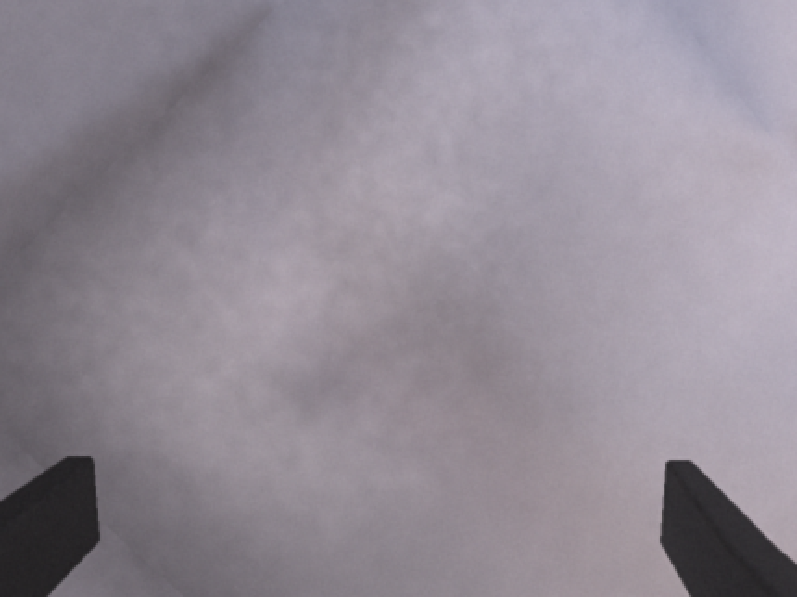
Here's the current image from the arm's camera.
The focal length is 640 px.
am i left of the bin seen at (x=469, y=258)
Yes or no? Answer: yes
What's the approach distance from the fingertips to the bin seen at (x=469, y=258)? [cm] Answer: 4.3
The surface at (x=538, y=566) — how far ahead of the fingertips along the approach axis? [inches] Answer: 1.7
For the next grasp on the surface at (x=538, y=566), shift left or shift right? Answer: right
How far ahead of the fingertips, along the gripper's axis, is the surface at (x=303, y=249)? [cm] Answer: 4.3
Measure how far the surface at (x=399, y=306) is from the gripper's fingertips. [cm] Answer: 4.8
